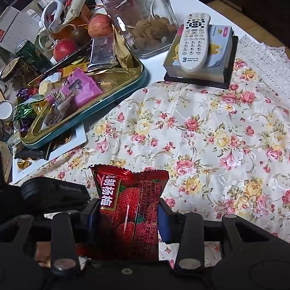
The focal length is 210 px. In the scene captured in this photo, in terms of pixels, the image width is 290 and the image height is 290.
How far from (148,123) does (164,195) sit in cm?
12.6

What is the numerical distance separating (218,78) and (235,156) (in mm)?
141

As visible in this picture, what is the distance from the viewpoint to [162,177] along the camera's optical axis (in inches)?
5.36

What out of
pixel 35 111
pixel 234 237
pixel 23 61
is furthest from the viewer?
pixel 23 61

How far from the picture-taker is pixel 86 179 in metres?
0.366

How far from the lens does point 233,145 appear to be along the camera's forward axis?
0.295 metres

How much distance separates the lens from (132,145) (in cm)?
35.8

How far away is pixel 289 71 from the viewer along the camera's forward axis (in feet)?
0.990

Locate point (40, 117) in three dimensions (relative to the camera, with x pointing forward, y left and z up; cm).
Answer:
(39.3, 21.0, 5.8)

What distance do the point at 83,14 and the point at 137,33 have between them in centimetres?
33.6

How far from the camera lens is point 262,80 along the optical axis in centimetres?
31.9

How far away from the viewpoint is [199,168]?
0.999 feet

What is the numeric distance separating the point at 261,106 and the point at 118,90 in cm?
25.4

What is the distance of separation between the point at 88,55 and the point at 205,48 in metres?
0.265

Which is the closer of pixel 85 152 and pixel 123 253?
pixel 123 253

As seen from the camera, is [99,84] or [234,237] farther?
[99,84]

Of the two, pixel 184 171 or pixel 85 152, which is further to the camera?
pixel 85 152

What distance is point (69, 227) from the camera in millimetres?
76

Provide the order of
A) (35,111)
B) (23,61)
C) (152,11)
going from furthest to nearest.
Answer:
1. (23,61)
2. (35,111)
3. (152,11)

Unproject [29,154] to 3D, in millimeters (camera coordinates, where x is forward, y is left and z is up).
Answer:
(422, 254, -20)

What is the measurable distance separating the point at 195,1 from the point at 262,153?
1.520 feet

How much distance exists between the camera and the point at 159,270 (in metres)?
0.055

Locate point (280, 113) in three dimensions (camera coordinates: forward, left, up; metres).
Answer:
(0.272, -0.206, 0.049)
